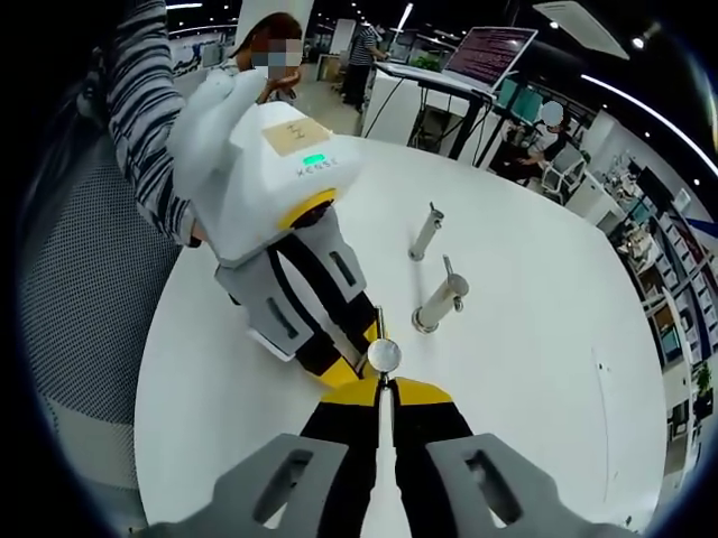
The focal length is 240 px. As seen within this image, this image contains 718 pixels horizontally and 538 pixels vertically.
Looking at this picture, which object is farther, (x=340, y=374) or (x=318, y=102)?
(x=318, y=102)

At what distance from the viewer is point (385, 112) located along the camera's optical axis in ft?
5.163

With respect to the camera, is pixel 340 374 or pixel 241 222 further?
pixel 340 374

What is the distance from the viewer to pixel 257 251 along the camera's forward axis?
11.2cm

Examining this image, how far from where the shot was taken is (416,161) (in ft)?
1.364

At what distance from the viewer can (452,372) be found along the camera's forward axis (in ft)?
0.629

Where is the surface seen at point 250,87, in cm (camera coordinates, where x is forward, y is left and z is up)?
(5.7, 4.4, 6.7)

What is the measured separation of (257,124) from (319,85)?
16.590 feet

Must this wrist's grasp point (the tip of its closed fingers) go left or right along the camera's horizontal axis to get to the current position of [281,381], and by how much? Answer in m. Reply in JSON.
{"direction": "left", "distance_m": 0.074}

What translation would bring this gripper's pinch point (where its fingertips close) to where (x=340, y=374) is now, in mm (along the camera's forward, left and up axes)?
(14, 25, -2)

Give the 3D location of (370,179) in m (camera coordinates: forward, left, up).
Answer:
(0.339, 0.004, 0.143)

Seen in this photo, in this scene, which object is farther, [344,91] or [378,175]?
[344,91]

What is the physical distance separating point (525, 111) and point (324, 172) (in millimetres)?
1829

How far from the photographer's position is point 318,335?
0.135m

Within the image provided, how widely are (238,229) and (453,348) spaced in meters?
0.200

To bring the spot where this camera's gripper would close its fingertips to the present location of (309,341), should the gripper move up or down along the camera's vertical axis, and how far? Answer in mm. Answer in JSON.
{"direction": "up", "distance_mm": 23}

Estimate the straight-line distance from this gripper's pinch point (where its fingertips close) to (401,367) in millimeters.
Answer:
66

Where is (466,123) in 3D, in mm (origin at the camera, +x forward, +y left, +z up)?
(612, -299, 485)

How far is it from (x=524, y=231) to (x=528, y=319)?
0.202 meters

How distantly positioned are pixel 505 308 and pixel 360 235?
0.191 metres

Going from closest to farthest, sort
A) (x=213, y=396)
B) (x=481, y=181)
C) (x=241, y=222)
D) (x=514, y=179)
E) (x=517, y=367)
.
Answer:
1. (x=241, y=222)
2. (x=213, y=396)
3. (x=517, y=367)
4. (x=481, y=181)
5. (x=514, y=179)

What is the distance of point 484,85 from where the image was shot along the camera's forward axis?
0.384 metres

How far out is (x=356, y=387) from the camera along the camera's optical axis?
0.100 m

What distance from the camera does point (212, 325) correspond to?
16.7 centimetres

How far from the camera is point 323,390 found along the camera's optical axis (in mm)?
162

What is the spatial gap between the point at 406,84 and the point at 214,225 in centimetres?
194.4

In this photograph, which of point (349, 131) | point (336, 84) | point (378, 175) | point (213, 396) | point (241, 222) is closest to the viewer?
point (241, 222)
